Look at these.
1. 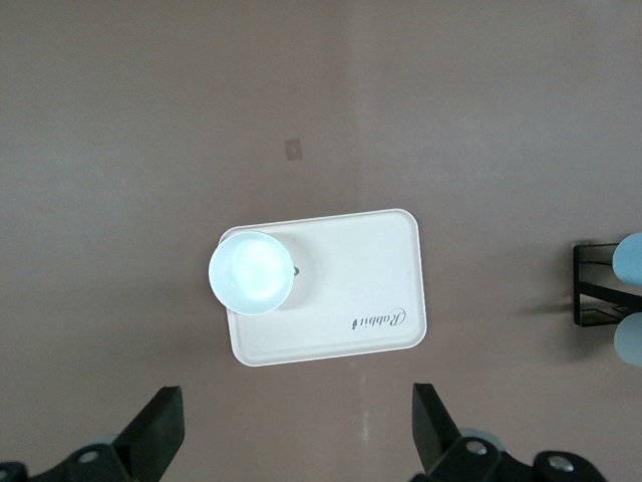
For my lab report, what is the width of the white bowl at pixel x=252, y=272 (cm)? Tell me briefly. Maybe 12.2 cm.
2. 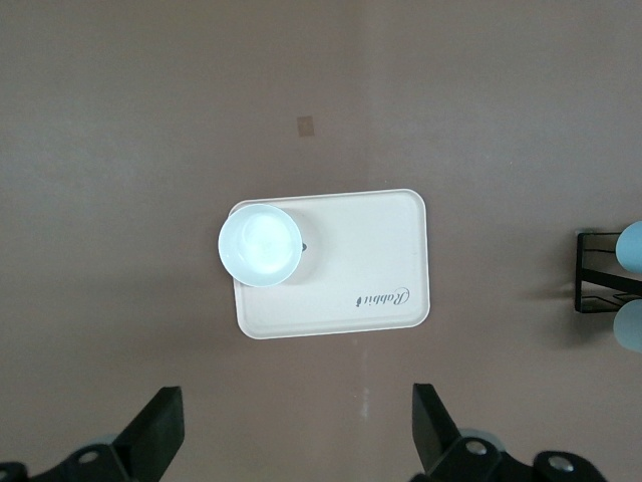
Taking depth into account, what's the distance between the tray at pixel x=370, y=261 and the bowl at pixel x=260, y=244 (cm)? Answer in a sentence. It's about 17.4 cm.
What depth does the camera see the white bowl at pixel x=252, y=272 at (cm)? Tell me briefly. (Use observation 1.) 58.3 cm from the camera.
